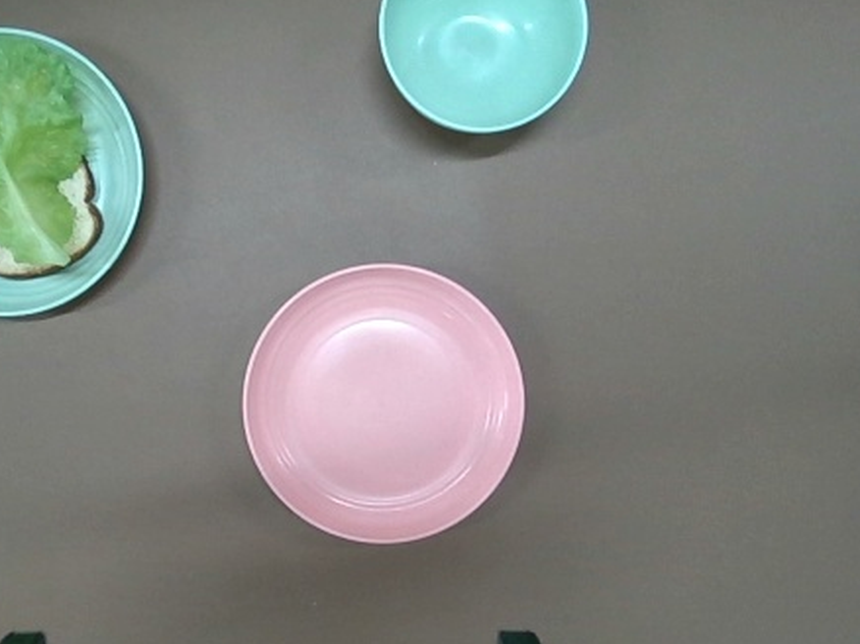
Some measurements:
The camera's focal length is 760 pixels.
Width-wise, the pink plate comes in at 7.8 inches.
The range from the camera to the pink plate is 21.9 inches.
